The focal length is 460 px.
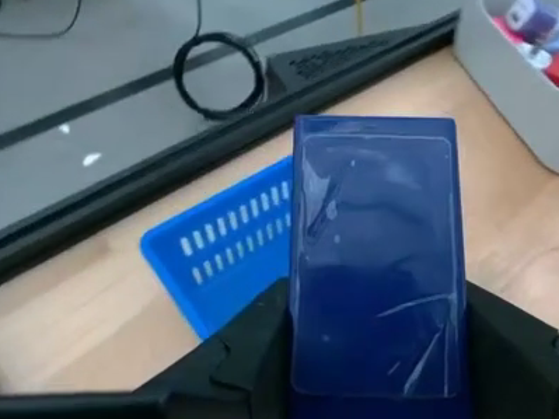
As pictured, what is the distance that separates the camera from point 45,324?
0.851 ft

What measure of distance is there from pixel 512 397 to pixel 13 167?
66.73 inches

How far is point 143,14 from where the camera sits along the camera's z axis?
6.602ft

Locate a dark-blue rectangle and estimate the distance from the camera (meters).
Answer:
[378,272], 0.086 meters

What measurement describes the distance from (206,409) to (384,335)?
0.150 ft

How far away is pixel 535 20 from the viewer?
1.180 feet

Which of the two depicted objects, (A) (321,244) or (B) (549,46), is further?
(B) (549,46)

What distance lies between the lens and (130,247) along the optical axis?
0.950 feet

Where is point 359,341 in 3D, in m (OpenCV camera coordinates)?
(0.015, 0.024, 0.083)

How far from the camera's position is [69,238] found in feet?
0.94

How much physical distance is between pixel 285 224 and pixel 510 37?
0.883 ft

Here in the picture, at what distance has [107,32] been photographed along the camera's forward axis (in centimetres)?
193.0

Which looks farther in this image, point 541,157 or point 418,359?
point 541,157

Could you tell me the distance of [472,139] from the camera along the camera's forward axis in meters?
0.35

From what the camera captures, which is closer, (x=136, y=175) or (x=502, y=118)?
(x=136, y=175)

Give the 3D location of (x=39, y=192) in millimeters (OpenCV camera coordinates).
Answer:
(-723, -50, 1452)

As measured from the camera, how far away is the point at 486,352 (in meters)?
0.07

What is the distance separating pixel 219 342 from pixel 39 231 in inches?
9.67
